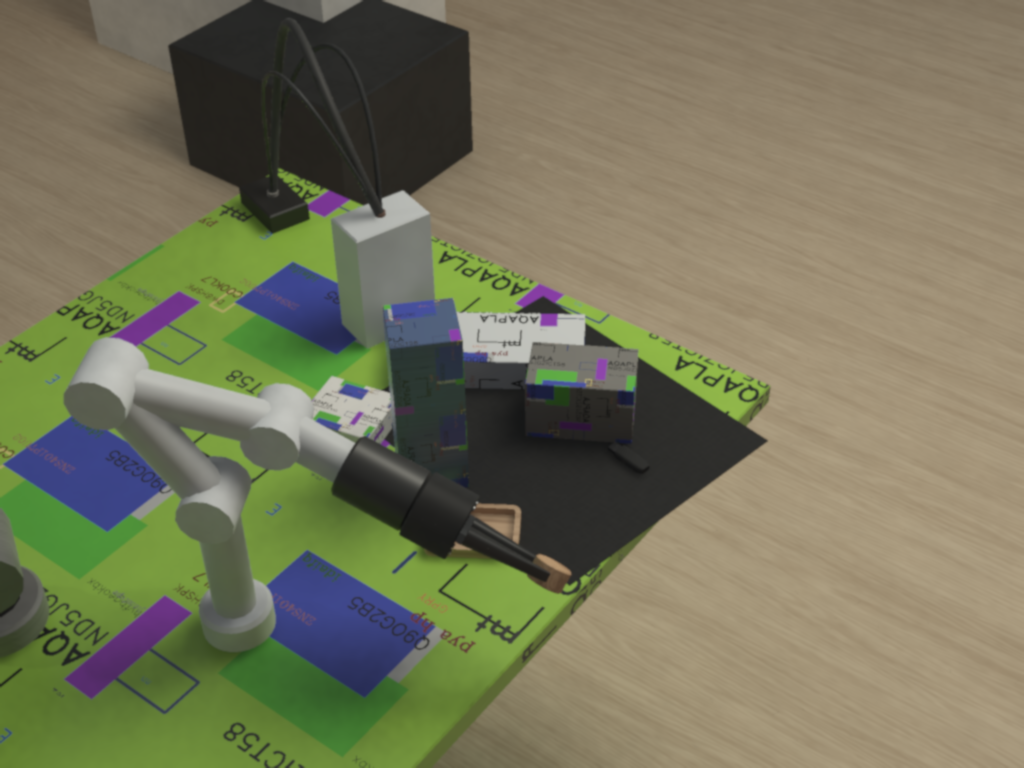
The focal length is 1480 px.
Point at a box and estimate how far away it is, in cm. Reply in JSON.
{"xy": [581, 392], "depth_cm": 157.9}
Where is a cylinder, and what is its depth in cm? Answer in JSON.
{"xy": [555, 574], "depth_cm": 130.5}
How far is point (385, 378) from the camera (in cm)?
171.0
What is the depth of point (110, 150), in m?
3.29
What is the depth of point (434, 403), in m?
1.49
